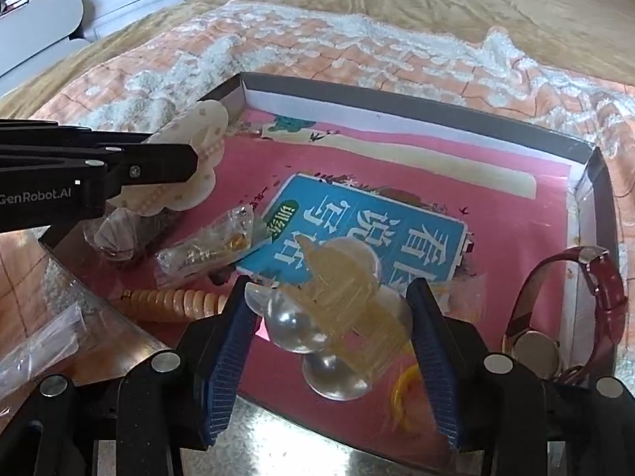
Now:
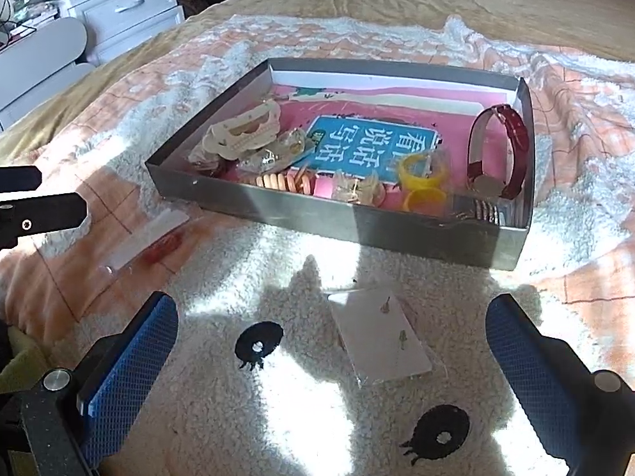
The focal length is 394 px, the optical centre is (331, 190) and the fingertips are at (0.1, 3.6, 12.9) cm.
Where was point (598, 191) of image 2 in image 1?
out of view
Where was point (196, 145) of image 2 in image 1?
[107, 217]
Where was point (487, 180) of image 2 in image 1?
[534, 340]
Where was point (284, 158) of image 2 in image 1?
[220, 256]
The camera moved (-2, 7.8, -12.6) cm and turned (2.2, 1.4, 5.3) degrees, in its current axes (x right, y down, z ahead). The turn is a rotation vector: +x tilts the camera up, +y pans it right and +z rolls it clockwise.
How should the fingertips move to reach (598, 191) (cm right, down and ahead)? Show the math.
Same point in image 1: out of view, so can't triangulate
Estimated depth: about 24.5 cm
Right of the camera: about 20.0 cm
Down from the camera: about 0.1 cm
From the fingertips = (right, down, depth) - fingertips = (20.0, 0.1, 24.5) - (0.1, 3.6, 12.9) = (19.9, -3.5, 11.6) cm
If I closed now, would that point be between the fingertips? no
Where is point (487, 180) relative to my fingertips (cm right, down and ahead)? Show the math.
Same point in image 1: (534, 340)
Lens distortion: too large to triangulate
Estimated depth: about 28.6 cm
Right of the camera: about 12.0 cm
Down from the camera: about -0.8 cm
From the fingertips = (right, down, depth) - fingertips = (12.0, -0.8, 28.6) - (0.1, 3.6, 12.9) = (11.9, -4.4, 15.7) cm
If I closed now, would that point be between the fingertips? no
